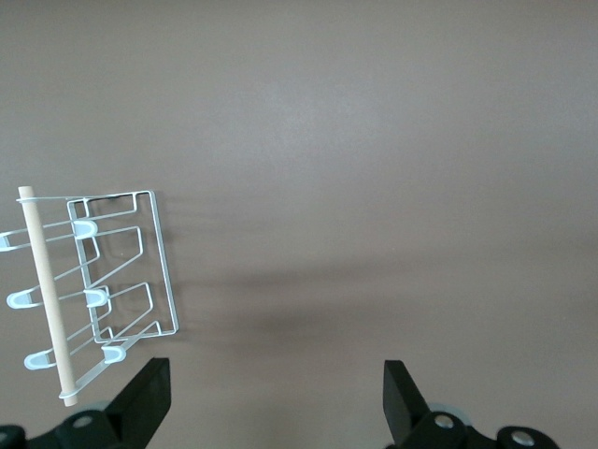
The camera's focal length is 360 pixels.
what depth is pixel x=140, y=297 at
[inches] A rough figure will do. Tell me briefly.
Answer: Measured from the camera, pixel x=140, y=297 is 23 inches away.
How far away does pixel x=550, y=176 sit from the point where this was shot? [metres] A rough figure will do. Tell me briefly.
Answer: From the viewpoint of this photo, pixel x=550, y=176 is 0.54 metres away.
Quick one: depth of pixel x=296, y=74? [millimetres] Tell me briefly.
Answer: The distance from the camera to pixel x=296, y=74 is 528 millimetres.
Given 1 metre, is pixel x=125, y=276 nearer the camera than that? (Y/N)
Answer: Y
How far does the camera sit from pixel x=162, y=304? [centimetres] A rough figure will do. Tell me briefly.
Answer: Pixel x=162, y=304 has a depth from the camera of 57 centimetres.
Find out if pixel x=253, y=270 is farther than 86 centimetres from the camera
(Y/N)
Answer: N
